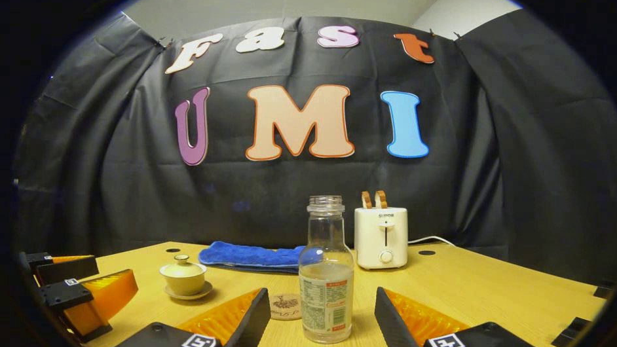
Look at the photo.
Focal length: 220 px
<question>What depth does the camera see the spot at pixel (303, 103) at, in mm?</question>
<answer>764 millimeters</answer>
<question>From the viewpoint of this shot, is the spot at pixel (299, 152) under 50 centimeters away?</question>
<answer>no</answer>
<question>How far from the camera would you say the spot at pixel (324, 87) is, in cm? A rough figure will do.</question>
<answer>77 centimeters</answer>
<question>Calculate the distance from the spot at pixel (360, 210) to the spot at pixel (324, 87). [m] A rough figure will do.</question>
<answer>0.56 meters</answer>
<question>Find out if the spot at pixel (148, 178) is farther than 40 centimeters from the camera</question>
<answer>yes</answer>
